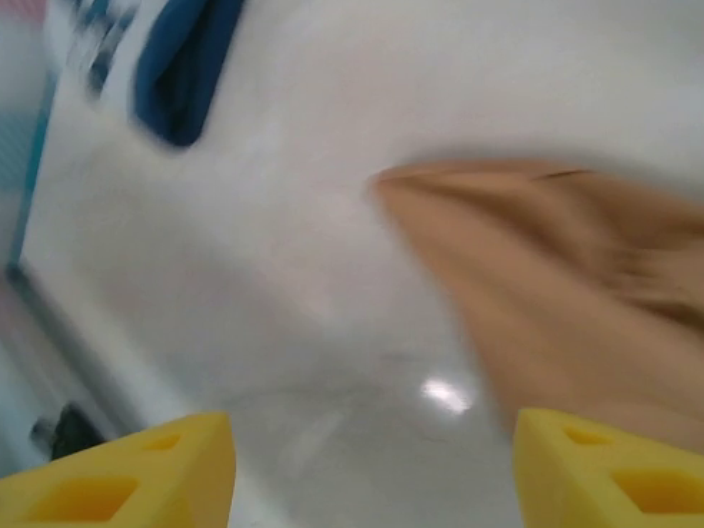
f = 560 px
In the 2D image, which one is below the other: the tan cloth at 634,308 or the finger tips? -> the finger tips
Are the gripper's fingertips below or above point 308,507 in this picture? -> above
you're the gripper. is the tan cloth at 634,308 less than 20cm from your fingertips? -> yep
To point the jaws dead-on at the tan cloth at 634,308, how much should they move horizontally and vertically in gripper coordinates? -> right by 9.0cm; down by 3.5cm
